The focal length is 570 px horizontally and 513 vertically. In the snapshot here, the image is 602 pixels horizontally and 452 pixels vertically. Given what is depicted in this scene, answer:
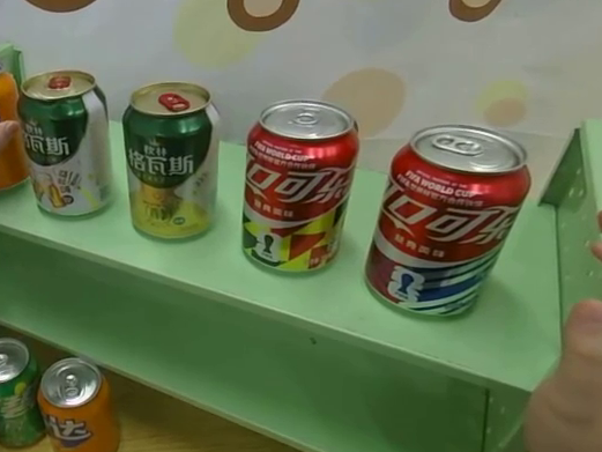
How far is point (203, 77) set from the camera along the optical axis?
620 millimetres

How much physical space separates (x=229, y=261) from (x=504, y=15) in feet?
1.554

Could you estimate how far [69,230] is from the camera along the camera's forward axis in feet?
1.350

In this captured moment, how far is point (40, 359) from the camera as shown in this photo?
1.671 feet

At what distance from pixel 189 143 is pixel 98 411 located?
28.6 centimetres

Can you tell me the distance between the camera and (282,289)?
1.292 ft

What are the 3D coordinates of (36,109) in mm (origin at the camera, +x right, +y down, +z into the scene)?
(-177, -88, 359)

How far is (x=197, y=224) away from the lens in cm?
41.2

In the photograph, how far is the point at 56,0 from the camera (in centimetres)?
51.2

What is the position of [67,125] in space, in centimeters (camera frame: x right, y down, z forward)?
(-15.8, -7.7, 37.3)

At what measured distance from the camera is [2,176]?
1.432 ft

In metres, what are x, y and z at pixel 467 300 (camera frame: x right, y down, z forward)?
(0.090, 0.046, 0.376)

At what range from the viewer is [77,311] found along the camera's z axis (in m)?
0.536

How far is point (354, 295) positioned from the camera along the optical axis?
39.8 cm
